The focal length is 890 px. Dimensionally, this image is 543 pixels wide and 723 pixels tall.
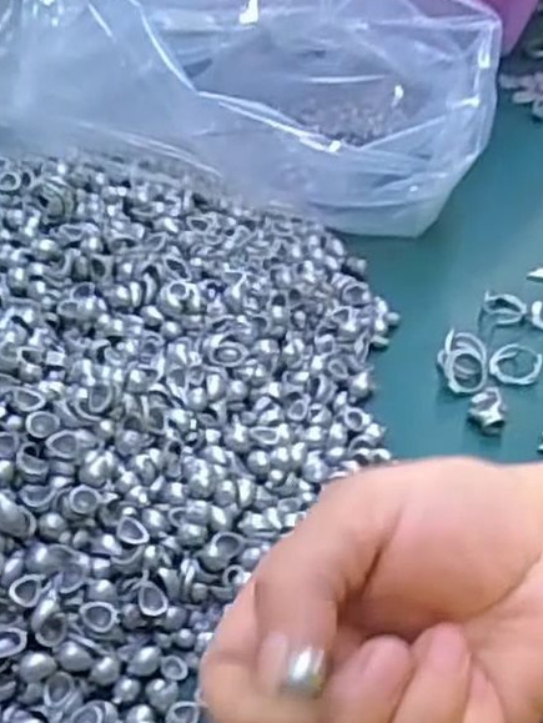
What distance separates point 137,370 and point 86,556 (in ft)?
0.277

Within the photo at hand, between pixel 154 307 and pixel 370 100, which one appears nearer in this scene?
pixel 154 307

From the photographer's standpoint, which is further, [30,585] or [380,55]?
[380,55]

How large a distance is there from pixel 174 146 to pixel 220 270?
0.082m

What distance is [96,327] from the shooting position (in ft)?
1.279

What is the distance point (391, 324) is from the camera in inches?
17.64

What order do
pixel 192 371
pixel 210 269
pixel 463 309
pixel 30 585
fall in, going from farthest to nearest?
1. pixel 463 309
2. pixel 210 269
3. pixel 192 371
4. pixel 30 585

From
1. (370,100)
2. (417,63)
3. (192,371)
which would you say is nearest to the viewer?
(192,371)

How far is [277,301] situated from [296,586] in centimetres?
22.8

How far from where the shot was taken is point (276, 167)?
475 millimetres

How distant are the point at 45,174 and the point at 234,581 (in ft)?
0.743

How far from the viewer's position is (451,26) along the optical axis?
1.593ft

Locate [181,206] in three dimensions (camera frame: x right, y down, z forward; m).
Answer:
(-0.046, -0.076, 0.457)

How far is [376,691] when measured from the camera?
0.207 m

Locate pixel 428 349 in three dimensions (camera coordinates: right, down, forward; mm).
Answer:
(72, -4, 440)

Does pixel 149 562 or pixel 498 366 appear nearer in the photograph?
pixel 149 562

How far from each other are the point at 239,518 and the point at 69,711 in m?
0.097

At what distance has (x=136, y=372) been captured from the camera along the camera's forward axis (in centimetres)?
35.7

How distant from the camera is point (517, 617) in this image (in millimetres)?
229

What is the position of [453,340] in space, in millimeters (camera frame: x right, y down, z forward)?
(81, -8, 425)

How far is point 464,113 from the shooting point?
18.41 inches

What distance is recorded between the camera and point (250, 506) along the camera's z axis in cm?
34.2

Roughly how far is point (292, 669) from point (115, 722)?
11.4cm
